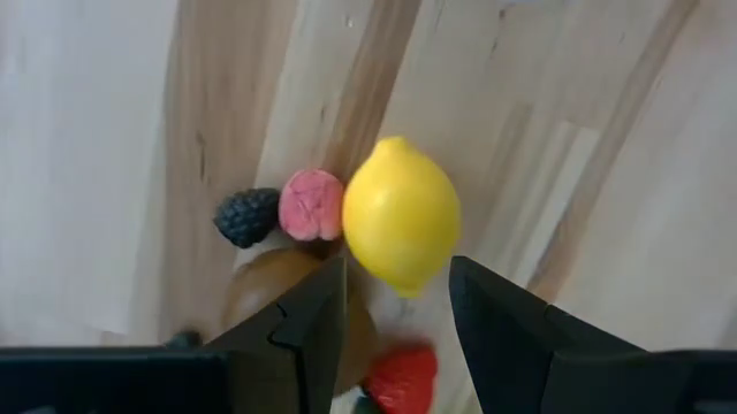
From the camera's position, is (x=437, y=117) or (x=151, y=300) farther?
(x=151, y=300)

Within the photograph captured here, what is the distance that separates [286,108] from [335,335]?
0.10 metres

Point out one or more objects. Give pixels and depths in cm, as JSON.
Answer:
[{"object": "red strawberry", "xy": [396, 374], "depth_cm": 16.6}, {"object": "brown kiwi", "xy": [260, 283], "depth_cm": 14.0}, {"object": "blackberry", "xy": [245, 216], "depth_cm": 15.1}, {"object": "yellow lemon", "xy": [401, 213], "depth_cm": 12.9}, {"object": "pink raspberry", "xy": [311, 206], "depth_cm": 14.7}]

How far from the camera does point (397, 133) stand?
0.508ft

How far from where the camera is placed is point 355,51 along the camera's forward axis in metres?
0.14

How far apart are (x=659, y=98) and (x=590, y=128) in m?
0.03

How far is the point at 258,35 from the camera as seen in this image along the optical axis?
144 millimetres

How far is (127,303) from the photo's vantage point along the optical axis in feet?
0.59

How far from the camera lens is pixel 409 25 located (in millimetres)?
143

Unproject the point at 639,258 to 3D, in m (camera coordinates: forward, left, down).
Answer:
(0.172, -0.125, 0.022)

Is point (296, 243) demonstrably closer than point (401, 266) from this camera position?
No

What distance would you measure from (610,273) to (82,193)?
0.800 ft

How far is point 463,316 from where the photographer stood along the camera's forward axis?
0.10 meters

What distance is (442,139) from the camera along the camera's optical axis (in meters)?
0.16

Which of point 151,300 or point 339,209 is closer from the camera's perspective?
point 339,209

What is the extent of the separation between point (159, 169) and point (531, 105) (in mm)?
159

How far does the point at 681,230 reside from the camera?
0.17 meters

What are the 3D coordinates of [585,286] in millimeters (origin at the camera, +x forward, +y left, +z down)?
(176, -102, 37)
